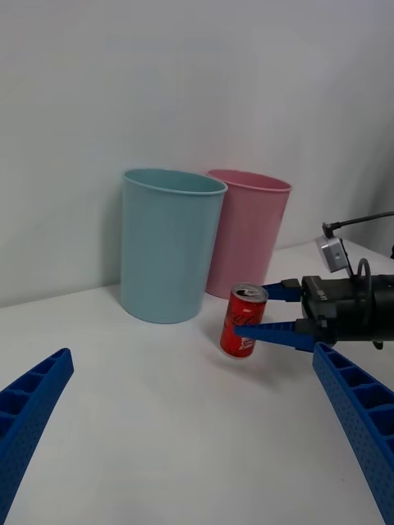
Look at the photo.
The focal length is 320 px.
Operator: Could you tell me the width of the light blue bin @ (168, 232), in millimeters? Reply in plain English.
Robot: Just about 134 millimeters.
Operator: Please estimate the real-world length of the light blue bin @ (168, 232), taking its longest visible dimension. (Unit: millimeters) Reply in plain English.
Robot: About 259 millimeters, I think.
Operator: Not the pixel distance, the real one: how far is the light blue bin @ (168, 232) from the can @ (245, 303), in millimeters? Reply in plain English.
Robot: That's roughly 138 millimeters.
